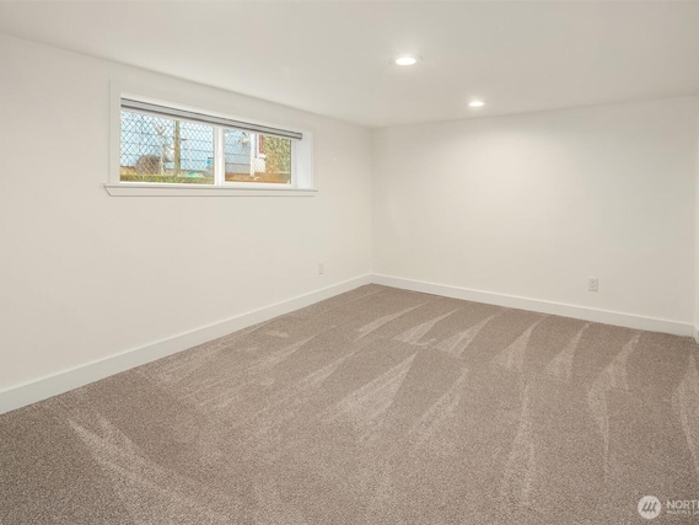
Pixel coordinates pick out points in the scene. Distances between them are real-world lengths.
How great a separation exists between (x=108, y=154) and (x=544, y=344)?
3473 millimetres

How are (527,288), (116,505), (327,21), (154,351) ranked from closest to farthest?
(116,505) < (327,21) < (154,351) < (527,288)

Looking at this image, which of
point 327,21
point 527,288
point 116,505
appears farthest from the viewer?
point 527,288

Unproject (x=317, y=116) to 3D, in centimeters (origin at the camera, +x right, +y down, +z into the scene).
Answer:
(-34, -156, 440)

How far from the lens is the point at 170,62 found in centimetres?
268

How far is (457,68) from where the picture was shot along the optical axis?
2.73 m

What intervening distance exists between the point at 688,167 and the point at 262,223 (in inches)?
145

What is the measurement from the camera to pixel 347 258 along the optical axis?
5084mm

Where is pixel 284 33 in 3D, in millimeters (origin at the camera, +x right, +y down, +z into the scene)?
(-345, -1212, 2199)

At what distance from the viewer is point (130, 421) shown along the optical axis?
2.24 meters

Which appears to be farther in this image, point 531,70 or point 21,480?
point 531,70

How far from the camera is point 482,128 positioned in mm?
4434

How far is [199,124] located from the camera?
3374 millimetres

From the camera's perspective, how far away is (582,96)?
11.2ft

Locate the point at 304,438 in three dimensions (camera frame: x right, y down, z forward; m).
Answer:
(-0.23, 0.88, 2.07)

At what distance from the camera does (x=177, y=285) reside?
3204 millimetres

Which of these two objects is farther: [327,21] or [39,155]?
[39,155]

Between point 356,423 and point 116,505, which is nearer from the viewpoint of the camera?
point 116,505

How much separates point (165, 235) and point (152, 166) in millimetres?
560

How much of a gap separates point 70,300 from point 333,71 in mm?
2252

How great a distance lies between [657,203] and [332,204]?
3.12 meters

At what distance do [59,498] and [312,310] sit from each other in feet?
9.10

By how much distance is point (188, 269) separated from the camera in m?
3.27
